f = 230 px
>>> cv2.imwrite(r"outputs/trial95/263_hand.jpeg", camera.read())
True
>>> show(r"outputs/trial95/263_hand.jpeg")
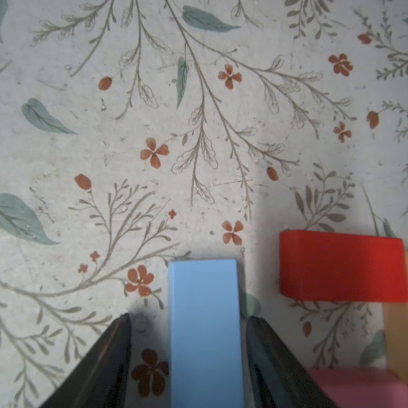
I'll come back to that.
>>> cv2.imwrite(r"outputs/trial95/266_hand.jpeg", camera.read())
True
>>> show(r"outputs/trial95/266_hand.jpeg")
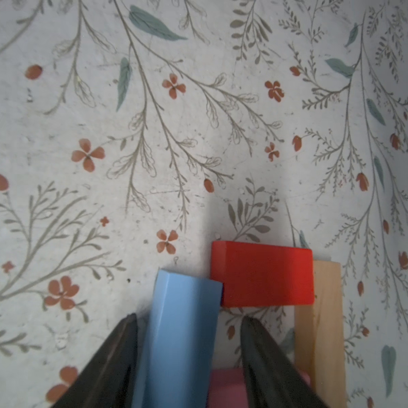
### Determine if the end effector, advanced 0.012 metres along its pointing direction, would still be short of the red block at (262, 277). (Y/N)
Y.

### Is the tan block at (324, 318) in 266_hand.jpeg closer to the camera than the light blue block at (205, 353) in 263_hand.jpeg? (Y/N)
N.

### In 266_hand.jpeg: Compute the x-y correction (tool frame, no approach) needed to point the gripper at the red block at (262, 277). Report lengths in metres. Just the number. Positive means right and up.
[0.036, 0.002]

